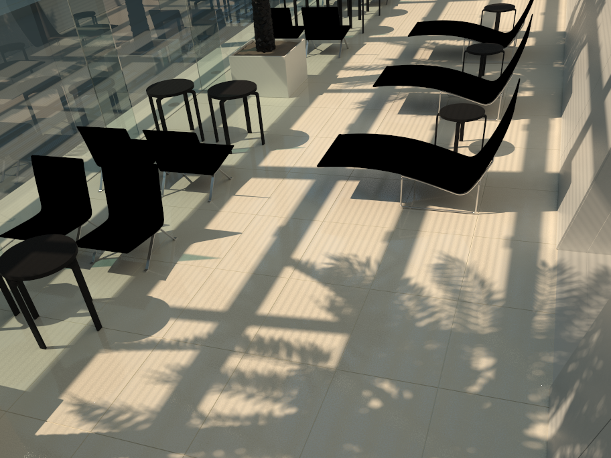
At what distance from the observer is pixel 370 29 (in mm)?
13586

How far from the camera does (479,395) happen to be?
14.2 ft

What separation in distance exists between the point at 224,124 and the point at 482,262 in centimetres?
420

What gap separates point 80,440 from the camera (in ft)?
13.7

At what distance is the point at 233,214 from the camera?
23.1ft

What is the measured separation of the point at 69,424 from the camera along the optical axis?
434 cm

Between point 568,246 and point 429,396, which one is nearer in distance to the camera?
point 429,396

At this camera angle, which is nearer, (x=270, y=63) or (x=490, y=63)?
(x=270, y=63)

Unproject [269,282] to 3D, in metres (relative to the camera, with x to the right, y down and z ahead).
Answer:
(-0.36, 0.53, 5.80)

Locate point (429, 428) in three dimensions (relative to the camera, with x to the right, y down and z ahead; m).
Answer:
(0.90, 1.43, 4.06)

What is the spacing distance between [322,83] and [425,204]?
4641 mm

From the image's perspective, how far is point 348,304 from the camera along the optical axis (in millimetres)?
5398

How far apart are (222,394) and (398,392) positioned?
4.59 ft

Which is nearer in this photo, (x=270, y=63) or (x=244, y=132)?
(x=244, y=132)

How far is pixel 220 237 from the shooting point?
21.7 feet

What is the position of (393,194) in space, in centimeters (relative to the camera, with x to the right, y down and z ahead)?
(104, -39, 716)

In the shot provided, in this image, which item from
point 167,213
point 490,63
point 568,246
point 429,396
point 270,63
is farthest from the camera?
point 490,63

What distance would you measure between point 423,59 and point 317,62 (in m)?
1.96

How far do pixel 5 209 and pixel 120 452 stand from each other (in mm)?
3927

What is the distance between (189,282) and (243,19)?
26.1 feet

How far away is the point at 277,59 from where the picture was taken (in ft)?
33.0

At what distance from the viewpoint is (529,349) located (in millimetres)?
4705

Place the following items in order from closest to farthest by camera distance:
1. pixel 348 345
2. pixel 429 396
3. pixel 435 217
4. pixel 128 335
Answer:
pixel 429 396
pixel 348 345
pixel 128 335
pixel 435 217
